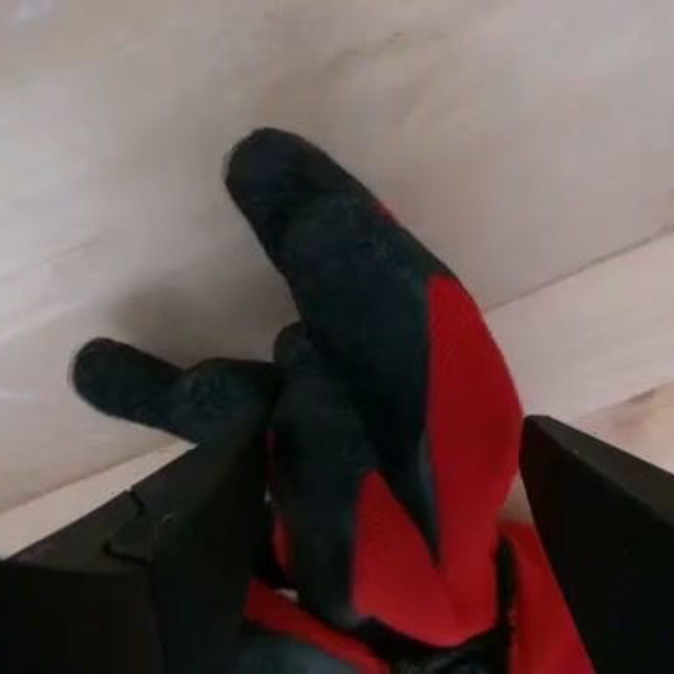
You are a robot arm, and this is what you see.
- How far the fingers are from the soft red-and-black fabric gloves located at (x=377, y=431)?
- 1.9 centimetres
